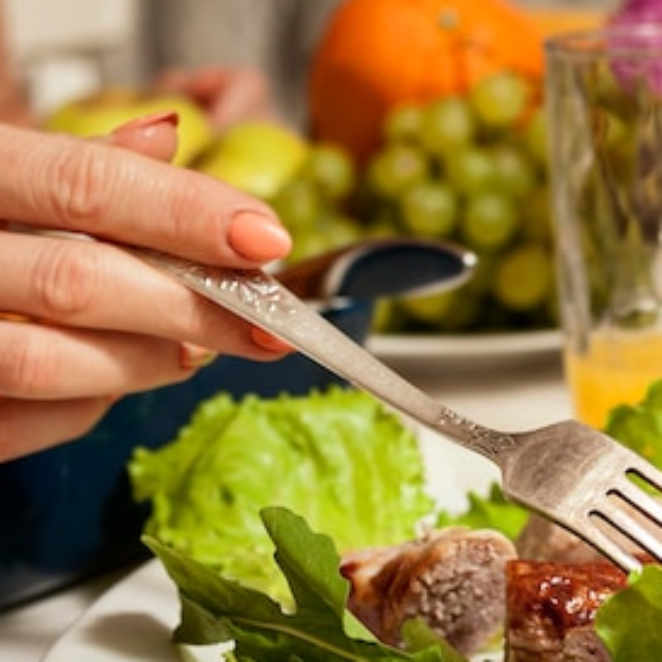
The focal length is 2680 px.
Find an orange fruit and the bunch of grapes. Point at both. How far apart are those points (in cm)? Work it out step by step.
Orange fruit: at (413, 47), depth ≈ 109.8 cm
Bunch of grapes: at (471, 204), depth ≈ 98.0 cm
Gap across the image ≈ 7.7 cm
Depth gap = 109.8 − 98.0 = 11.8 cm
Total distance = √(gap across the image² + depth gap²) = √(7.7² + 11.8²) = 14.1 cm
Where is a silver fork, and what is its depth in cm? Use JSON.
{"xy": [524, 461], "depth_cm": 65.1}
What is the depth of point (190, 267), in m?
0.665
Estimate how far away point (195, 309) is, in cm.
66.9
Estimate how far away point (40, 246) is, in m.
0.660
